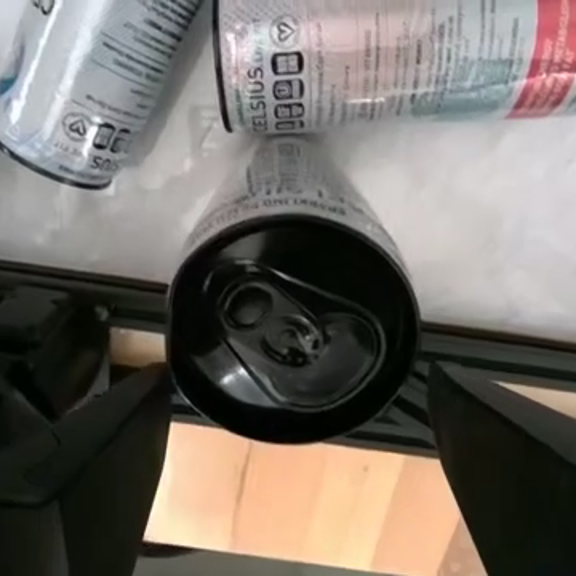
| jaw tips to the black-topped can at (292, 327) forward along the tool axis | 6mm. |
